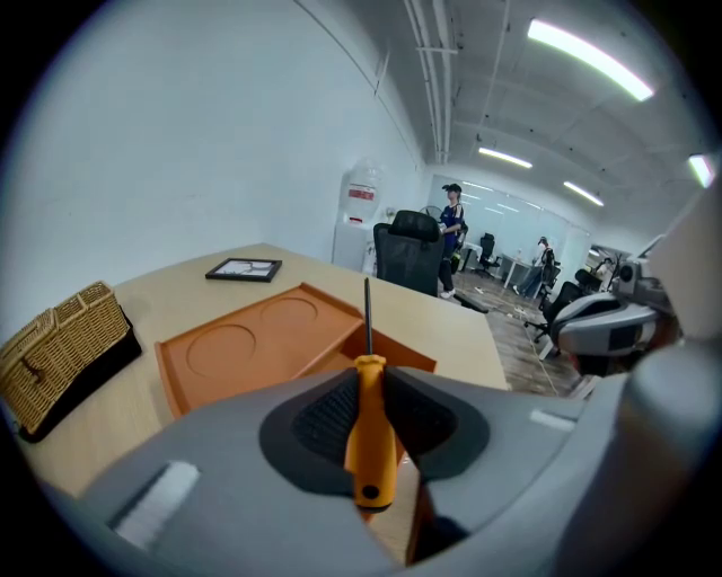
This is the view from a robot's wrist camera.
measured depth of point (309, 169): 33.1 inches
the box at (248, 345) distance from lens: 6.5 inches
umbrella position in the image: Not found
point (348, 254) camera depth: 52.3 inches
